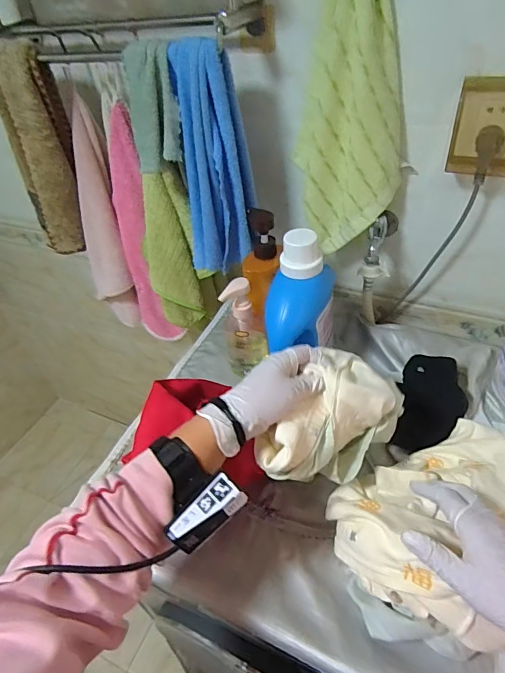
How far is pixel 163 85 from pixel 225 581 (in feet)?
2.140

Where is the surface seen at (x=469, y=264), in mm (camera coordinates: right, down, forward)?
(369, -123, 724)

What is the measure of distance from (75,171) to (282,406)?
2.211 ft

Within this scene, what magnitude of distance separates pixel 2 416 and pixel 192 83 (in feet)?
5.147

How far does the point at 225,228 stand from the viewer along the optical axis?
2.293 feet

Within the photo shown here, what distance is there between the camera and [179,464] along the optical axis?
1.261ft

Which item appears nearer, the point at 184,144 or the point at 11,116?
the point at 184,144

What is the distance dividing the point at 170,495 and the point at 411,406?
399mm

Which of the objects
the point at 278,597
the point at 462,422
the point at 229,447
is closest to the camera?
the point at 229,447

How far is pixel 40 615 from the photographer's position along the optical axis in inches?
11.70

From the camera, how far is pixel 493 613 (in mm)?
339

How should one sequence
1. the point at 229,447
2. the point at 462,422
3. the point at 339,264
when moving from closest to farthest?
1. the point at 229,447
2. the point at 462,422
3. the point at 339,264

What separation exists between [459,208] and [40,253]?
1.178m

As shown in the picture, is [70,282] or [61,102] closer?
[61,102]

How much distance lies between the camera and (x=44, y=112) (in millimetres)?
737

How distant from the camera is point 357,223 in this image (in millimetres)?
687

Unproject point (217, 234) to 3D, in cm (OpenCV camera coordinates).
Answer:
(-5.8, -17.0, 70.5)

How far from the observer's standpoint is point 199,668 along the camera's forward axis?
1.017 metres

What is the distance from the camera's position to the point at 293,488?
60.4cm

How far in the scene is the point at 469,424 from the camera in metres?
0.585

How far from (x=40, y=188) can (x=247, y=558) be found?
2.460ft

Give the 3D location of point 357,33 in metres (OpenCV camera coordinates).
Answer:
(0.136, -0.391, 0.540)

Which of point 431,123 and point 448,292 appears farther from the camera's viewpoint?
point 448,292
